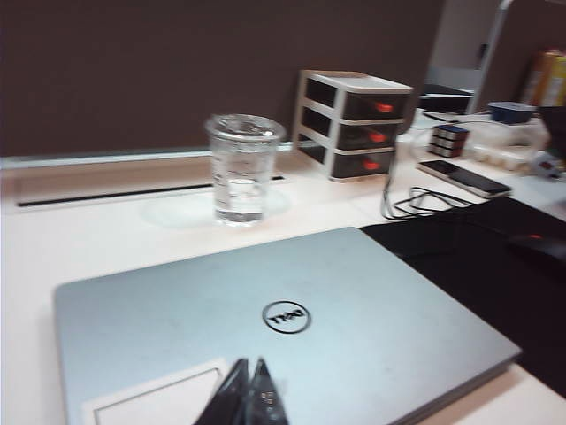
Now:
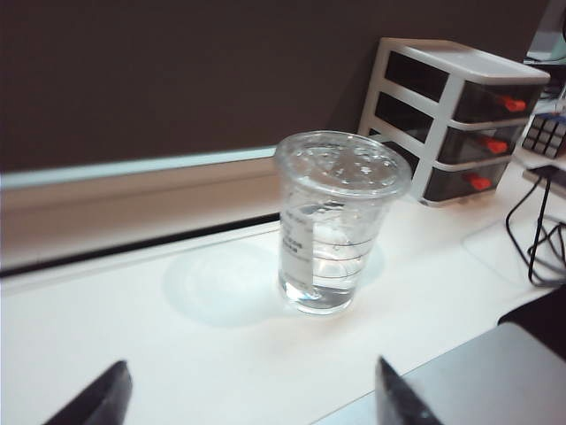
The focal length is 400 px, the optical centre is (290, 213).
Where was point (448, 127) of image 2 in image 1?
[340, 124]
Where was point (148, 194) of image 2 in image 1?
[133, 170]
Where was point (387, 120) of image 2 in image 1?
[308, 125]
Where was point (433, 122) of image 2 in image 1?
[331, 122]
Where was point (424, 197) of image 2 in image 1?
[332, 175]
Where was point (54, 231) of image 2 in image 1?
[70, 185]
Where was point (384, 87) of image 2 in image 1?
[304, 103]
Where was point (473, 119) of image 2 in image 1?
[356, 118]
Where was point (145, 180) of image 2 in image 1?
[132, 162]
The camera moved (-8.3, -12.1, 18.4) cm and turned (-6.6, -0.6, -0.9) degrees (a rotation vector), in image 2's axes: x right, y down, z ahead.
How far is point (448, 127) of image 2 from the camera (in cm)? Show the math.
In image 1: (340, 124)
Lens distortion: small
With the camera's turn undone = (340, 124) rotated by (6.6, 0.6, 0.9) degrees = (348, 75)
Disparity in x = 348 − 448 = -100 px
Pixels from centre = 348 − 290 = 58 px
Depth = (focal length × move right − pixels from centre × move ahead) ÷ disparity = (400 × (-8.3) − 58 × 18.4) ÷ (-100) = (-3320 − 1067.2) ÷ (-100) = -4387.2 ÷ (-100) = 43.9 cm
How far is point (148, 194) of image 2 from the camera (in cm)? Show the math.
In image 1: (133, 170)
Lens distortion: small
With the camera's turn undone = (133, 170) rotated by (6.6, 0.6, 0.9) degrees = (136, 120)
Disparity in y = 120 − 194 = -74 px
Pixels from centre = 120 − 213 = -93 px
Depth = (focal length × move down − pixels from centre × move ahead) ÷ disparity = (400 × (-12.1) − (-93) × 18.4) ÷ (-74) = (-4840 − (-1711.2)) ÷ (-74) = -3128.8 ÷ (-74) = 42.3 cm
